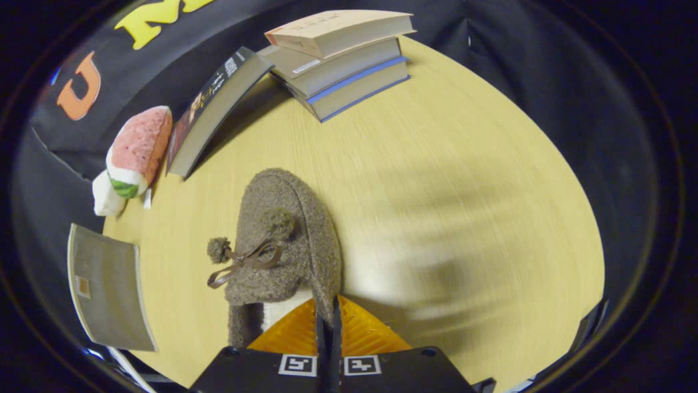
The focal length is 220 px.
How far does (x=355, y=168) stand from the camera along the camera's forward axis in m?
0.22

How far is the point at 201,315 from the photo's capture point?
17.8cm

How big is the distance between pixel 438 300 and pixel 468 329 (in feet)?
0.14

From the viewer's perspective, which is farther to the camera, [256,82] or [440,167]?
[256,82]

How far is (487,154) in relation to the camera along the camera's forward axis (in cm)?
18.9

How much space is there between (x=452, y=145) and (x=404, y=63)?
16.7 cm

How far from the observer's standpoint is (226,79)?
0.23m

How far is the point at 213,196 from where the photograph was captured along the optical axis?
264mm

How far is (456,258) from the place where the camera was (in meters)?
0.15

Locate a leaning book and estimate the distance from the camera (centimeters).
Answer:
(212, 110), 24.8 centimeters

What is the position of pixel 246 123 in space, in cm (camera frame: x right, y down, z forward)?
(-18.0, -15.1, 33.2)

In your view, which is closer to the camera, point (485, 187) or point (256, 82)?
point (485, 187)

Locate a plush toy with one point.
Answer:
(134, 154)

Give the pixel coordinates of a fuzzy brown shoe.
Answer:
[288, 241]

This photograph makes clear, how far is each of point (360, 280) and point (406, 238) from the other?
0.179 ft

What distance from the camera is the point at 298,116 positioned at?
29.6 cm

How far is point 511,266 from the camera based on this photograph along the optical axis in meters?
0.13

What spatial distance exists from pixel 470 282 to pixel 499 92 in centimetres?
31.3

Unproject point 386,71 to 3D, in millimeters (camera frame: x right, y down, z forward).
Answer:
(54, -200, 250)

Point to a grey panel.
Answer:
(106, 286)

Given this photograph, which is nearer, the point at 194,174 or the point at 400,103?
the point at 400,103
